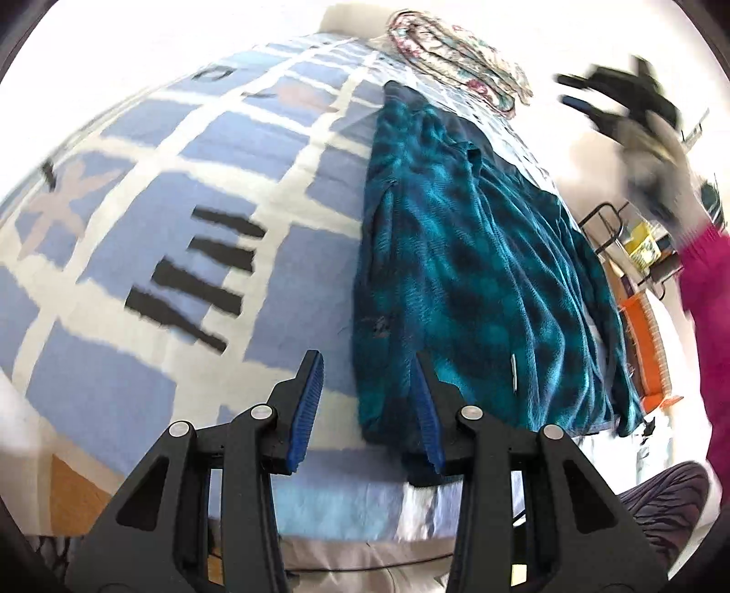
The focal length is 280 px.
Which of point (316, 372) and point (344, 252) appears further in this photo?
point (344, 252)

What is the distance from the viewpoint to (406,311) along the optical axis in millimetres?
179

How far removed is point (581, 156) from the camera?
150.1 centimetres

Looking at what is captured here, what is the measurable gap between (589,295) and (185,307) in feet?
1.918

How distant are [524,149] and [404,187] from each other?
880 mm

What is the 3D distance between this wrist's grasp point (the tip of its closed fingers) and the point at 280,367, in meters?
0.065

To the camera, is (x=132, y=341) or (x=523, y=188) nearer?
(x=132, y=341)

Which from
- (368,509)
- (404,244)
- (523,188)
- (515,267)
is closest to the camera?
(368,509)

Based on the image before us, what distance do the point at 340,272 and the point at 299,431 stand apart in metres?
0.159

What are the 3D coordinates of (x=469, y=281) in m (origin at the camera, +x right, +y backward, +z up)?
(0.093, -0.242, 0.010)

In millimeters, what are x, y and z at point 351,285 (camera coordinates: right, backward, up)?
(-12, -220, 6)

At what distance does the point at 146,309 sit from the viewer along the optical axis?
139mm

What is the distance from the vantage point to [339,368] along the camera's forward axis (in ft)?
0.595

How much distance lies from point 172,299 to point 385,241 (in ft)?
0.527

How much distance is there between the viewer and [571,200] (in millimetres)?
1797

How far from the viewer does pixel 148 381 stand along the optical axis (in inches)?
4.71

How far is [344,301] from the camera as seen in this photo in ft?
0.689

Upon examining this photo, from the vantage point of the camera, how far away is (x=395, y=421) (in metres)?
0.144

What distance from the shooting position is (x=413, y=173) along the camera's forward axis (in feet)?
0.964

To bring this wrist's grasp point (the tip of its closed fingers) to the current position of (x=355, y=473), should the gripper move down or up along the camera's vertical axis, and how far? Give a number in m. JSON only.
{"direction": "down", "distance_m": 0.075}

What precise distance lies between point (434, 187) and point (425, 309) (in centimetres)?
17.0

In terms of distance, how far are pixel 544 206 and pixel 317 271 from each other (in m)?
0.496

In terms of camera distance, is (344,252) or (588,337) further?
(588,337)

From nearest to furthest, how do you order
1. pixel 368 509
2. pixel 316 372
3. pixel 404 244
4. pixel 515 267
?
pixel 316 372 → pixel 368 509 → pixel 404 244 → pixel 515 267

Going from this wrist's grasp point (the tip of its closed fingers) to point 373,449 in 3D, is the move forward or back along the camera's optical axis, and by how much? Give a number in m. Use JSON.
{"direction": "forward", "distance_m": 0.029}

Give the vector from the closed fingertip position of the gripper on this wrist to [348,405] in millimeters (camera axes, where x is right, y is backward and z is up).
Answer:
(-11, -39, -37)

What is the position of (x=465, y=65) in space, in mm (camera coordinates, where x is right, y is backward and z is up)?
(430, -871, 979)
